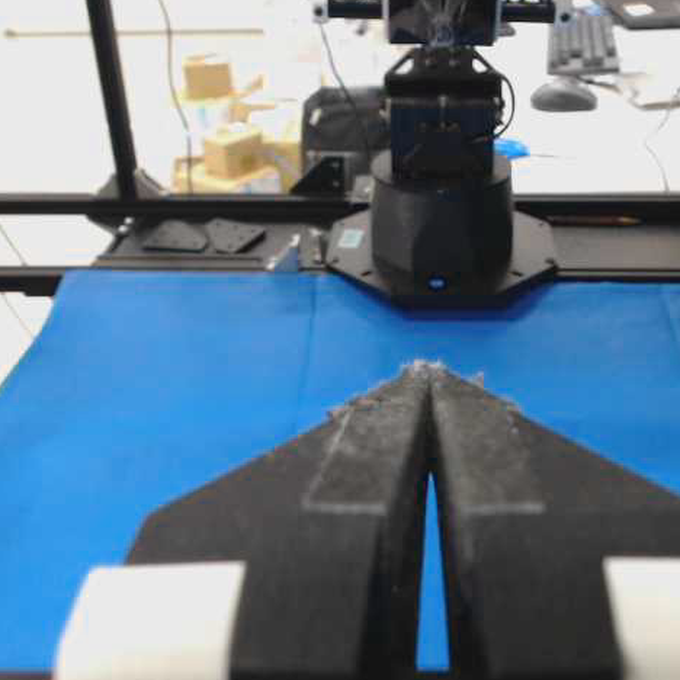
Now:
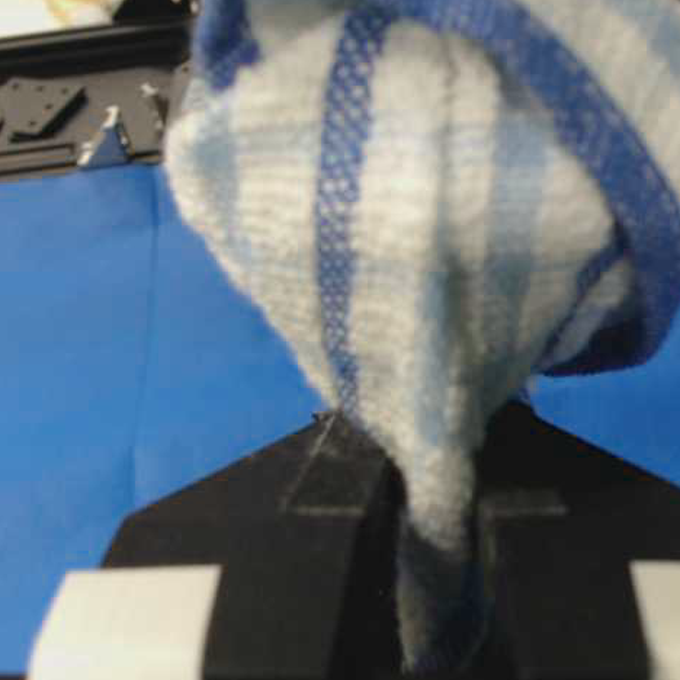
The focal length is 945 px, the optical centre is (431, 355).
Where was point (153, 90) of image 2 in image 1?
[318, 233]
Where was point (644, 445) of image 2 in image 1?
[626, 457]
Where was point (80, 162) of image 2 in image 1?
[268, 267]
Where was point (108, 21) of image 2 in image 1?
[286, 192]
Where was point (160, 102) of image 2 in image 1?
[322, 241]
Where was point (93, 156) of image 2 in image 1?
[277, 265]
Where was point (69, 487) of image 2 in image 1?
[252, 437]
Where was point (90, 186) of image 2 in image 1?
[271, 283]
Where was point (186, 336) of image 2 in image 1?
[332, 370]
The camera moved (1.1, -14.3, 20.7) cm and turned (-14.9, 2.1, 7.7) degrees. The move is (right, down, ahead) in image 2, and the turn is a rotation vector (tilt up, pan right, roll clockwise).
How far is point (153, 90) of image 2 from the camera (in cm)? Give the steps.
In image 1: (318, 233)
Lens distortion: small
Without the rotation = (318, 233) rotated by (14.9, -2.1, -7.7) degrees = (240, -12)
Parallax in y = -12 - 90 = -102 px
Pixels from centre = -12 - 355 = -367 px
Depth = (focal length * move down - pixels from centre * move ahead) / parallax = (945 * (-14.3) - (-367) * 20.7) / (-102) = (-13513.5 - (-7596.9)) / (-102) = -5916.6 / (-102) = 58.0 cm
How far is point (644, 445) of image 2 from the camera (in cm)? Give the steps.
In image 1: (626, 457)
Lens distortion: small
Without the rotation = (626, 457) rotated by (14.9, -2.1, -7.7) degrees = (587, 186)
Parallax in y = 186 - 445 = -259 px
Pixels from centre = 186 - 355 = -169 px
Depth = (focal length * move down - pixels from centre * move ahead) / parallax = (945 * (-14.3) - (-169) * 20.7) / (-259) = (-13513.5 - (-3498.3)) / (-259) = -10015.2 / (-259) = 38.7 cm
